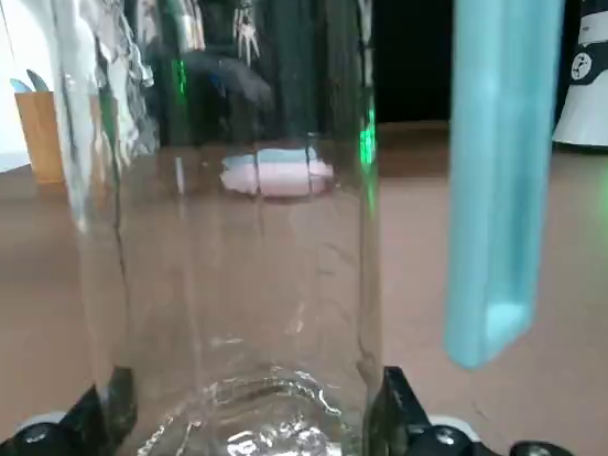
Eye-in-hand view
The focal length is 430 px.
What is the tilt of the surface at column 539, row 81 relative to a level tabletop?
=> Around 84°.
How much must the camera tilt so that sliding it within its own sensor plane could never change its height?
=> Around 72°.
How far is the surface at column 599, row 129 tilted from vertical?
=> Around 6°.
